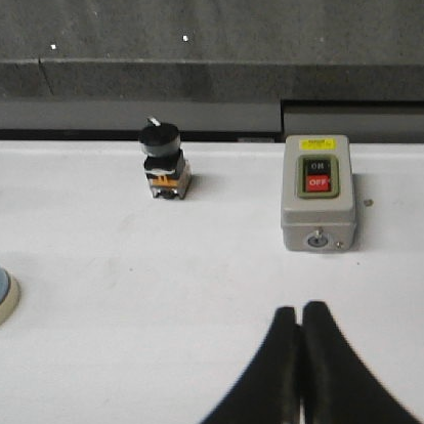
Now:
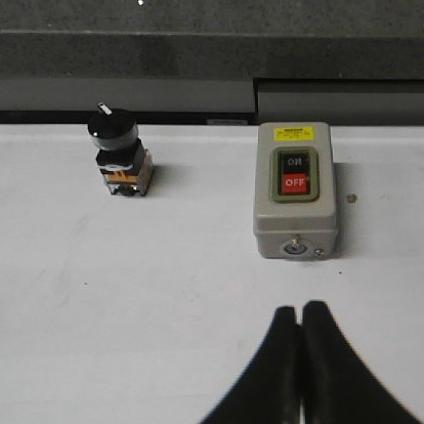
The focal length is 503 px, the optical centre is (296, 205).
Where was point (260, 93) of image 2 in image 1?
[286, 114]
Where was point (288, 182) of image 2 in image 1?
[311, 182]
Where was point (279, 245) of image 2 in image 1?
[303, 237]
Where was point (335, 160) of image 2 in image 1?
[354, 170]
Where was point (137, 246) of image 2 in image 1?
[177, 240]
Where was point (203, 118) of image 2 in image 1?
[235, 136]
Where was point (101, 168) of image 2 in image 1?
[147, 172]
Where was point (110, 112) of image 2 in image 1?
[158, 124]
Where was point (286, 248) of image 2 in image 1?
[309, 240]
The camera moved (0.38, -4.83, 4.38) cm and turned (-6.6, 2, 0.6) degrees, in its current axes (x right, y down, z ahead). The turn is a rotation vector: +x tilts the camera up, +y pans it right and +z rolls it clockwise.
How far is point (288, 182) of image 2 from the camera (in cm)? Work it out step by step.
Same point in image 1: (311, 182)
Lens distortion: small
With the camera's turn undone = (311, 182) rotated by (6.6, -2, -0.6) degrees = (293, 123)
Disparity in y = 123 - 182 = -59 px
Pixels from centre = 123 - 205 = -82 px
Depth = (focal length * move down - pixels from centre * move ahead) / disparity = (503 * (-4.83) - (-82) * 4.38) / (-59) = (-2429.49 - (-359.16)) / (-59) = -2070.33 / (-59) = 35.1 cm
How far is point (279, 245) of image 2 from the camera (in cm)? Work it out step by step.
Same point in image 1: (303, 237)
Lens distortion: small
With the camera's turn undone = (303, 237) rotated by (6.6, -2, -0.6) degrees = (285, 179)
Disparity in y = 179 - 245 = -66 px
Pixels from centre = 179 - 205 = -26 px
Depth = (focal length * move down - pixels from centre * move ahead) / disparity = (503 * (-4.83) - (-26) * 4.38) / (-66) = (-2429.49 - (-113.88)) / (-66) = -2315.61 / (-66) = 35.1 cm
